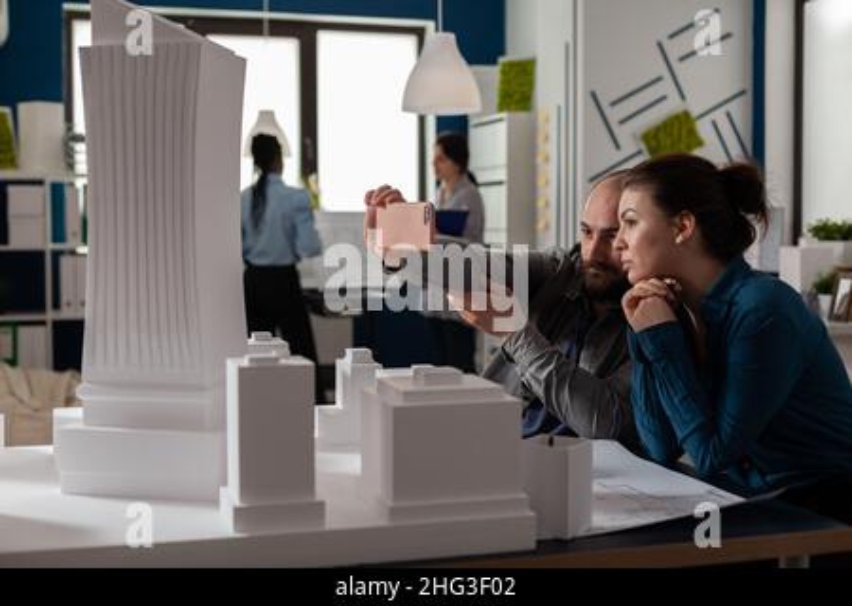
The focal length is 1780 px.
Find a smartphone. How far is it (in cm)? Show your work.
Position in the image: (406, 228)
Opposite edges: (375, 235), (434, 218)
Size in pixels = sqrt((434 - 375)**2 + (235 - 218)**2) = 61 px
Actual size ~ 11.3 cm
Distance from the camera = focal length * actual size / size in pixels = 1780 * 11.3 / 61 = 329.7 cm
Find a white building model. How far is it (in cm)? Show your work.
Position in the image: (271, 442)
Opposite edges: (269, 339), (271, 531)
Size in pixels = sqrt((271 - 269)**2 + (531 - 339)**2) = 192 px
Actual size ~ 28.3 cm
Distance from the camera = focal length * actual size / size in pixels = 1780 * 28.3 / 192 = 262.4 cm
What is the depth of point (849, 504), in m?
2.98
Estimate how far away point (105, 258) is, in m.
2.91
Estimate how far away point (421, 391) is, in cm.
265.3
